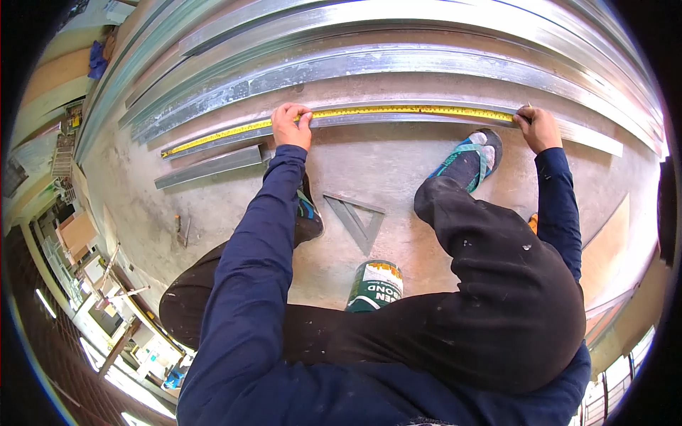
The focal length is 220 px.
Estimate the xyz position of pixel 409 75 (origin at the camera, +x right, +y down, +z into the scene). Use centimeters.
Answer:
(15.8, -31.0, 41.2)

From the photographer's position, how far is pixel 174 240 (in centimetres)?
92.4

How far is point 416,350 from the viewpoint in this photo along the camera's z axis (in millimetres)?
225

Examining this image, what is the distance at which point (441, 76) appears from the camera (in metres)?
0.393

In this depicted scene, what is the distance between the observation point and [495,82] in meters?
0.350

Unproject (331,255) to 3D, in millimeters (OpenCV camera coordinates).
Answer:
(-27, 142, 711)

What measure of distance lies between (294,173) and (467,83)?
1.455 feet

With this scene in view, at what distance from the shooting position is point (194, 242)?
0.884 m

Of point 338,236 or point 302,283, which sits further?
point 302,283

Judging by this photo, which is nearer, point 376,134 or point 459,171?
point 459,171

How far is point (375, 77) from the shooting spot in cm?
42.9

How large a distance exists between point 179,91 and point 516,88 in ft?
3.083

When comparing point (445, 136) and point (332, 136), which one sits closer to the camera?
point (445, 136)

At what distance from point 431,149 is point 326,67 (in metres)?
0.307

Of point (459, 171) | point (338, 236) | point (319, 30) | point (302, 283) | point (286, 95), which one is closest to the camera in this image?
point (319, 30)

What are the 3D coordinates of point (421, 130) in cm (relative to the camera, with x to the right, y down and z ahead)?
(18.8, -18.7, 45.8)

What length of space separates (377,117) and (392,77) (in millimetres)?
114

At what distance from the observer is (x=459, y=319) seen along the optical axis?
201 millimetres

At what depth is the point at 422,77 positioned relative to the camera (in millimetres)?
408

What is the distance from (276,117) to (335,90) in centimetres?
15.7

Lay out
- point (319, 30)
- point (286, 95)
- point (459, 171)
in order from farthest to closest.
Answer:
1. point (286, 95)
2. point (459, 171)
3. point (319, 30)

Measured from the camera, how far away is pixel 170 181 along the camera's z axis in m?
0.658

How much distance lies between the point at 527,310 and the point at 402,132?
0.441m
